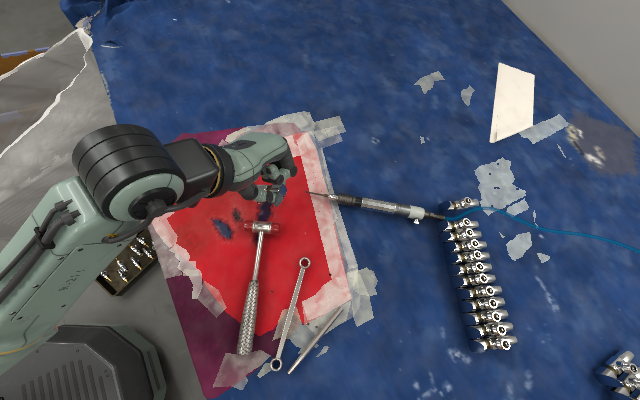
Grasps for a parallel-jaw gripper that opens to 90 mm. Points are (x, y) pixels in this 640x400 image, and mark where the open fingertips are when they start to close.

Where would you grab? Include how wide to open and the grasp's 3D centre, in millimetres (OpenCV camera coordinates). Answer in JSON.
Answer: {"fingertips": [[317, 321], [331, 336]], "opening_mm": 36, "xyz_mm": [8, 229, 471]}

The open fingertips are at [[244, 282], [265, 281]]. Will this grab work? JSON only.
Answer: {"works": true}

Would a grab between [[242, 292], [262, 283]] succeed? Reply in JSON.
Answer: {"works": true}

